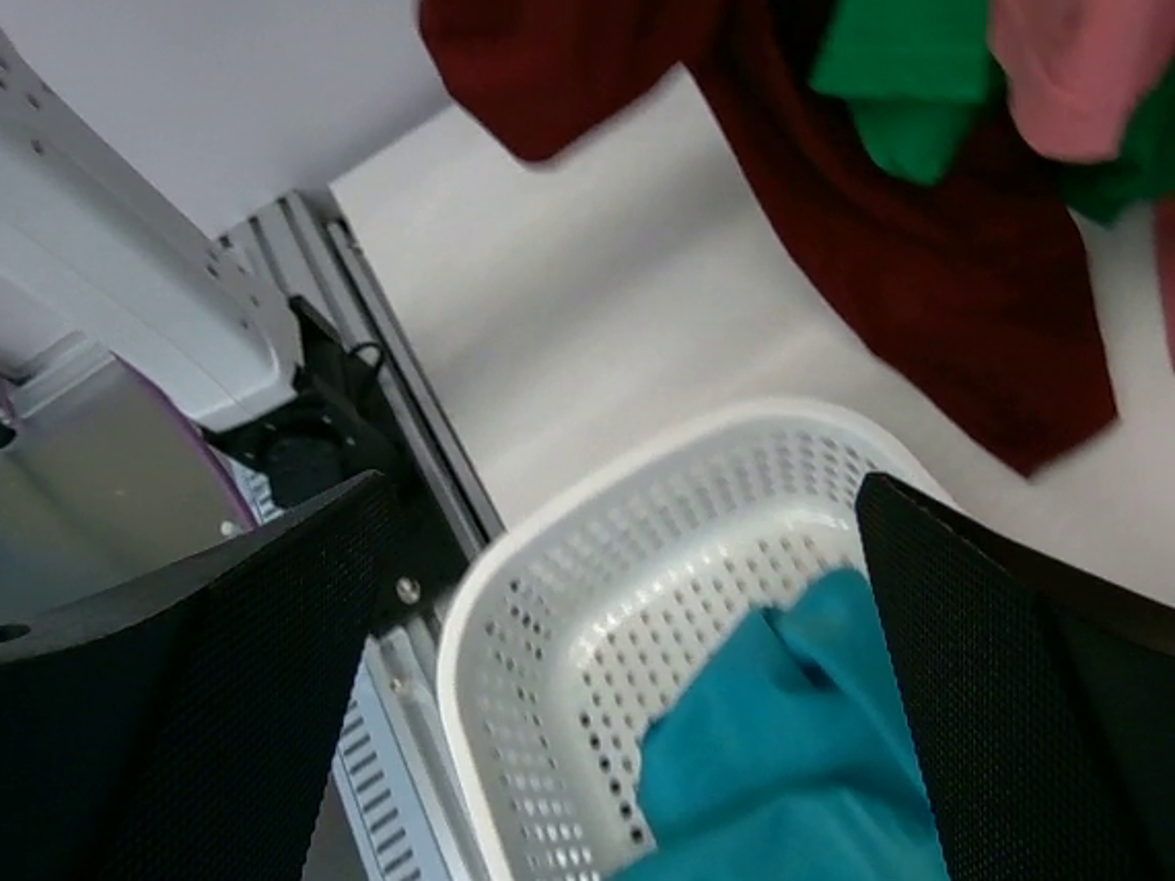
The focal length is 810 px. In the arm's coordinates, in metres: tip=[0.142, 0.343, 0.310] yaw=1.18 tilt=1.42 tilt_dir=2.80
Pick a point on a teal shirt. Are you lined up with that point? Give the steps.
Teal shirt: at (809, 768)
Going straight down, the gripper lands at: (779, 690)
Error right in the picture ≈ 0.009 m
Error up in the picture ≈ -0.030 m
Picture right, in the arm's axes = (cos(yaw), sin(yaw)) = (cos(1.18), sin(1.18)) = (0.381, 0.925)
Picture up, in the arm's axes = (-sin(yaw), cos(yaw)) = (-0.925, 0.381)
Move = error right × picture right + error up × picture up = 0.009 × (0.381, 0.925) + (-0.030) × (-0.925, 0.381) = (0.031, -0.003) m
New position = tip + move = (0.142, 0.343) + (0.031, -0.003) = (0.173, 0.340) m
Length of the move = √(0.031² + (-0.003)²) = 0.031 m
Lined up (within 0.02 m)? 0.031 ≥ 0.02, so no
